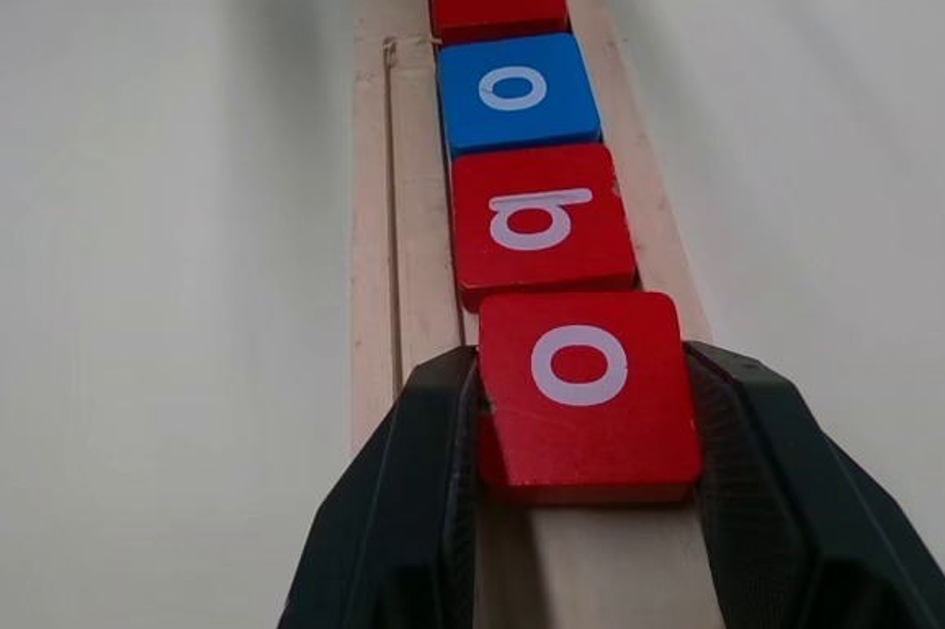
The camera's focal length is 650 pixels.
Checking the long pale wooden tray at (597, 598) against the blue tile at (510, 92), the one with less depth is the long pale wooden tray.
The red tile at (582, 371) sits 92 millimetres from the camera.
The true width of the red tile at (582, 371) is 28 millimetres.
